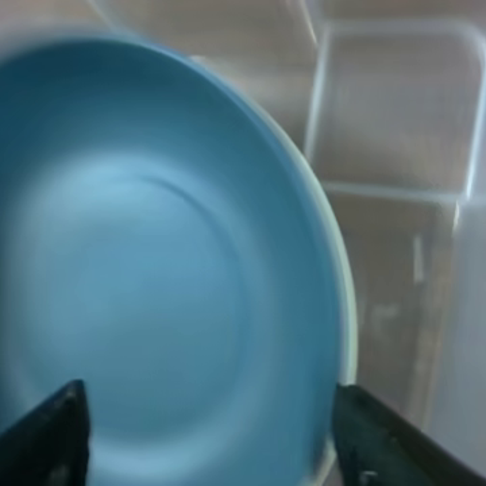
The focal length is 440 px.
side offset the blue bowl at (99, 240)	left 2.2 inches
